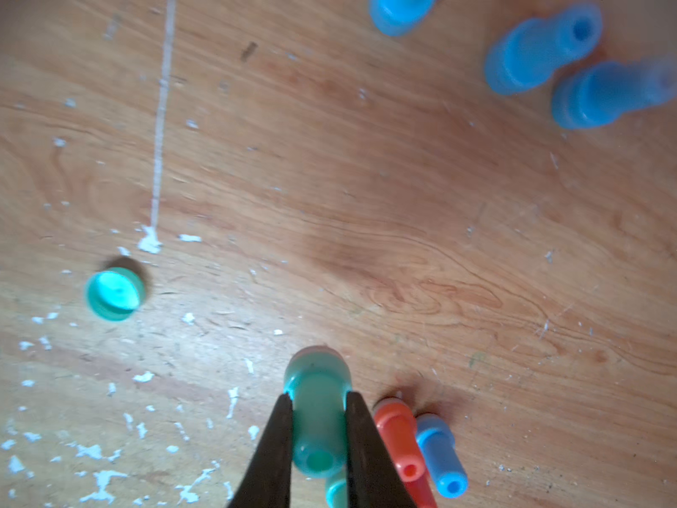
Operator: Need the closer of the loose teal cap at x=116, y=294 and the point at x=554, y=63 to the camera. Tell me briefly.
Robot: Pretty sure it's the point at x=554, y=63.
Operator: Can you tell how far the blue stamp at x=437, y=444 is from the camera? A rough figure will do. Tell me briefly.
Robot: Roughly 17cm.
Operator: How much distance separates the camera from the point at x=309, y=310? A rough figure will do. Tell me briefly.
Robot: It's roughly 16cm from the lens.
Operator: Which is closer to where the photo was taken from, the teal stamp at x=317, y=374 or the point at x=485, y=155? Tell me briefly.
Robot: The teal stamp at x=317, y=374.
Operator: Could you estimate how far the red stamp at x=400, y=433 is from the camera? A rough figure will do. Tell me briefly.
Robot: 16cm, roughly.
